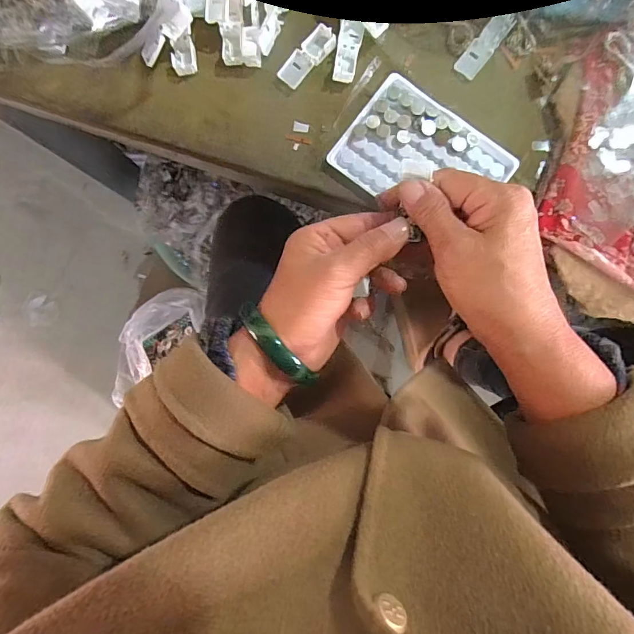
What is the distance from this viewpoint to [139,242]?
105.5 cm

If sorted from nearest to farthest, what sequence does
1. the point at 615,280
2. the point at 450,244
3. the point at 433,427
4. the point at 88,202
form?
the point at 450,244 → the point at 615,280 → the point at 433,427 → the point at 88,202

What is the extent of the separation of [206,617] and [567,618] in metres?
0.14

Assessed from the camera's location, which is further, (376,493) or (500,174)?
(500,174)

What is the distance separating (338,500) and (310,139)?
10.90 inches

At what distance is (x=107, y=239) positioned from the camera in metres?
1.05

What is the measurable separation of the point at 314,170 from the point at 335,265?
0.13 m

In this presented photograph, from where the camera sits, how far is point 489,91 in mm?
341

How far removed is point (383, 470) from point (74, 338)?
3.548 ft

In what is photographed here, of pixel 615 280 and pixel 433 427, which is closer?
pixel 615 280

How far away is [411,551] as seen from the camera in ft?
0.64

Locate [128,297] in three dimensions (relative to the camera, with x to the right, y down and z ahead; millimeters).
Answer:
(-497, -52, 1077)

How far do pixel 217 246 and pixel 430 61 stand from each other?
27.6cm

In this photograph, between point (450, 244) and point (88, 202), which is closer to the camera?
point (450, 244)

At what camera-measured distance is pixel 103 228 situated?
105.0cm

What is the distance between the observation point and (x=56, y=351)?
1067 millimetres

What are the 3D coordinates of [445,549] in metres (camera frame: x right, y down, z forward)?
(0.060, 0.108, 0.190)

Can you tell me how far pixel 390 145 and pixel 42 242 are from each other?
106.0 cm

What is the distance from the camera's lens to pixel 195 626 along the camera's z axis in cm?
15.6

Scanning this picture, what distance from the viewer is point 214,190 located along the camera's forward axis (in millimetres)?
751

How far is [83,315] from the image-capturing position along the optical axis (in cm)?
106.4

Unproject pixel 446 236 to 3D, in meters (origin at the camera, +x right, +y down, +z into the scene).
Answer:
(0.075, -0.047, 0.237)

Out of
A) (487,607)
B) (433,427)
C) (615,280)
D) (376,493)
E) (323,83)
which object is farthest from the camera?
(433,427)
